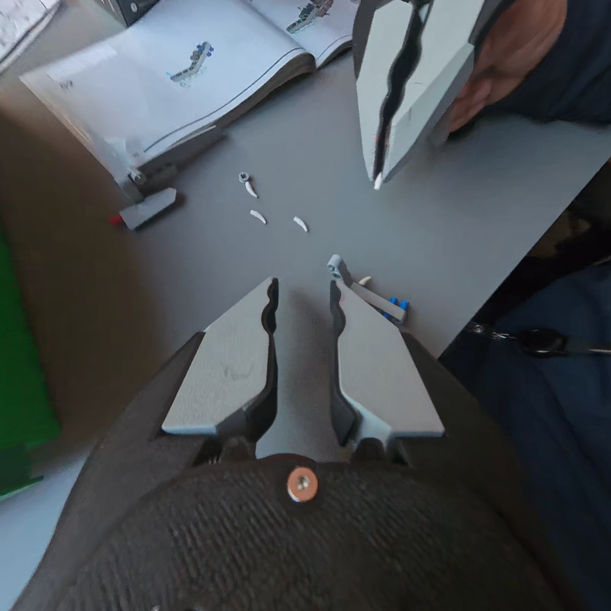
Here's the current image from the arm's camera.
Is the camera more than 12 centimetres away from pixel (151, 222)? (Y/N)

Y

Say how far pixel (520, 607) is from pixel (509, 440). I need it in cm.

26.3 centimetres

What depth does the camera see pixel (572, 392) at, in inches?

8.3 inches

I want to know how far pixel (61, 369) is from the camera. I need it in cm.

14.3 centimetres

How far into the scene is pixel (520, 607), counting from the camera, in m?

0.037 metres

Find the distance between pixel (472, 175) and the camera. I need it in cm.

22.0 centimetres

